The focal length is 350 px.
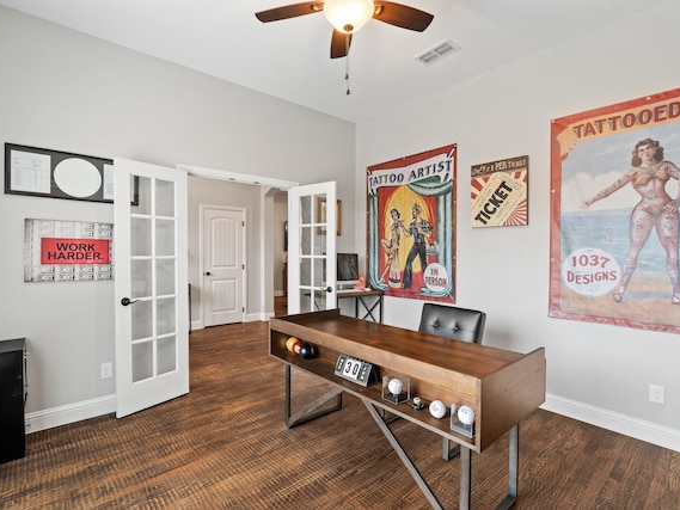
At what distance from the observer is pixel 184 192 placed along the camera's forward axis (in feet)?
10.2

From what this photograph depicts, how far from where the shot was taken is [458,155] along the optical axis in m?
3.61

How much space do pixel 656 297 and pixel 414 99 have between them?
2.85 metres

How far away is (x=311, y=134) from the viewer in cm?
426

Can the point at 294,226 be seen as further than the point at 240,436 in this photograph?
Yes

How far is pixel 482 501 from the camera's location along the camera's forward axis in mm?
1867

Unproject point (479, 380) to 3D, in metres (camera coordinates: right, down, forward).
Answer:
(0.52, 0.46, 1.31)

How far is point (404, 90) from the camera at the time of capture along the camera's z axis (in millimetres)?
3723

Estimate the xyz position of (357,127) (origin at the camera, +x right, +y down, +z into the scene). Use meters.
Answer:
(0.23, -1.73, 4.73)

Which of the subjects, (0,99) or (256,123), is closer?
(0,99)

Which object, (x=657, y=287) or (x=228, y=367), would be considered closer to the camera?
(x=657, y=287)

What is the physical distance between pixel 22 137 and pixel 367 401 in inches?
116

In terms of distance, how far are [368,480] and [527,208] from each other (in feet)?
8.16

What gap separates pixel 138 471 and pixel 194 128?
279cm

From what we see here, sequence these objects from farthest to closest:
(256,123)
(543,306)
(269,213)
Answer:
(269,213) > (256,123) > (543,306)

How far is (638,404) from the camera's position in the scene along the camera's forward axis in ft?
8.41

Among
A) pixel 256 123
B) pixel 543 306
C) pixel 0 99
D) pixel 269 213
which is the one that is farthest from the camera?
pixel 269 213

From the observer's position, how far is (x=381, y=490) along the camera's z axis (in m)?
1.92

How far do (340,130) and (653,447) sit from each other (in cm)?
419

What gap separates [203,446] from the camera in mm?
2323

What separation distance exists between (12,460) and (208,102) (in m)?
3.14

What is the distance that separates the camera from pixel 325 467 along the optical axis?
2.11 meters

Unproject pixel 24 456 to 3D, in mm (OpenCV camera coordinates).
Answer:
(-2006, 1283, 2145)
